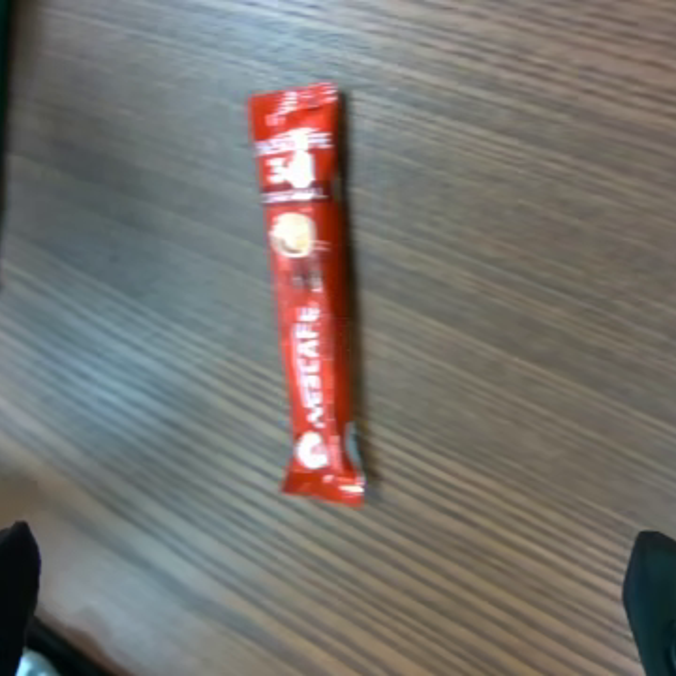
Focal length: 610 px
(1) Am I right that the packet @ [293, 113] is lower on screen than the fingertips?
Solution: nope
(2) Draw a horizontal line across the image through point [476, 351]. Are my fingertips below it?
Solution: yep
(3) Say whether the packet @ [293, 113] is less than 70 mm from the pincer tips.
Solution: nope
